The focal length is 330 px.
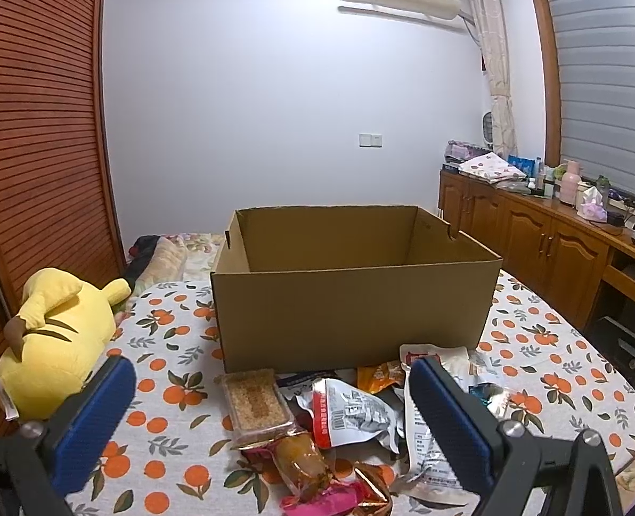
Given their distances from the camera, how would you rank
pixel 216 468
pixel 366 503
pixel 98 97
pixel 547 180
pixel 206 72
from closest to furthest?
pixel 366 503, pixel 216 468, pixel 98 97, pixel 547 180, pixel 206 72

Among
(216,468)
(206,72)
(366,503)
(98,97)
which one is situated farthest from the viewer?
(206,72)

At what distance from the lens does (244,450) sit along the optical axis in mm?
224

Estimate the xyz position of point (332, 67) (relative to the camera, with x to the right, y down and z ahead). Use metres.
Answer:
(0.141, -1.299, 1.970)

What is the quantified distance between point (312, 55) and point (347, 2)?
20.64 inches

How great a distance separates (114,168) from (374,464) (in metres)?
2.387

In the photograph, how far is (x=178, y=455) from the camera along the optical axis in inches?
8.89

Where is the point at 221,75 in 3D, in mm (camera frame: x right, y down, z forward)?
(-597, -1213, 1855)

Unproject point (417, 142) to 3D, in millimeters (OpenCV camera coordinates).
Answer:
(769, -857, 2282)

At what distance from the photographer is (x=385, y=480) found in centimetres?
21.8

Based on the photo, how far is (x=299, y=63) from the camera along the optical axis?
6.307 ft

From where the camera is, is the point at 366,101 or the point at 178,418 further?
the point at 366,101

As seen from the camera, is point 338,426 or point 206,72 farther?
point 206,72

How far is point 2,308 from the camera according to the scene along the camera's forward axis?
0.502 m

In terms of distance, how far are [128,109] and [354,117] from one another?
61.85 inches

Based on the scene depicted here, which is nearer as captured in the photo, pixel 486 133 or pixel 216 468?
pixel 216 468

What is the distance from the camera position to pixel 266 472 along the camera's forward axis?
0.729 ft

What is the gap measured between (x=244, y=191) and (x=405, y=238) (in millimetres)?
1820

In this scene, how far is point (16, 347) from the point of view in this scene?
35.3 centimetres

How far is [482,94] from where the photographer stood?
7.186ft

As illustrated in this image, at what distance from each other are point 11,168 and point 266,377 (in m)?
0.820

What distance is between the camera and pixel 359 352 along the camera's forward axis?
0.340 m

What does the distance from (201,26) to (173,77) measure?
409 millimetres
